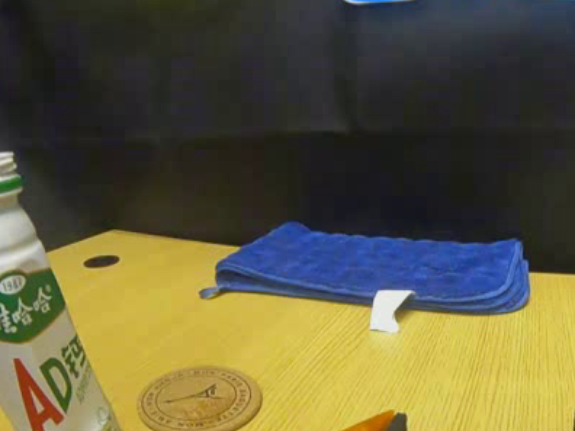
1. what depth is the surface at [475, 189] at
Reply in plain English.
The z-distance from the camera to the surface at [475, 189] is 530 mm.
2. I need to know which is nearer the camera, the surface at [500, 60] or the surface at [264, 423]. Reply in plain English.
Between the surface at [500, 60] and the surface at [264, 423], the lens is nearest to the surface at [264, 423].
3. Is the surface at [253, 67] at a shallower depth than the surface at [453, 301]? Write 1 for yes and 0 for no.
0
